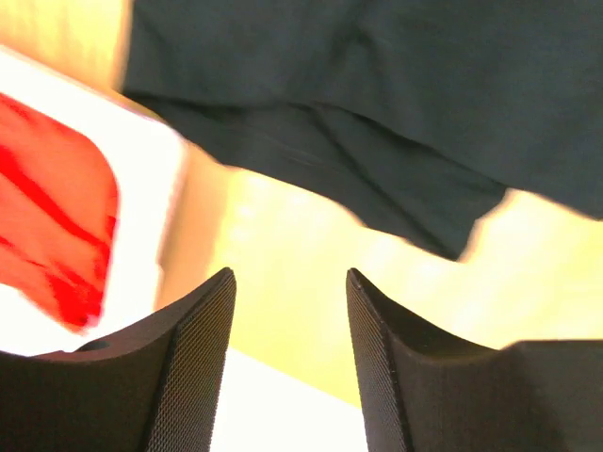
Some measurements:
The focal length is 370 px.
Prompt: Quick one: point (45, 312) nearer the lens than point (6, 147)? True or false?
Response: False.

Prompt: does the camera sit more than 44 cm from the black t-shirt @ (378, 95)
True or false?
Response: False.

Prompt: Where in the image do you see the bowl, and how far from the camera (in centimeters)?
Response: I can't see the bowl here.

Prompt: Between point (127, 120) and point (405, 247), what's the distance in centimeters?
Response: 20.4 cm.

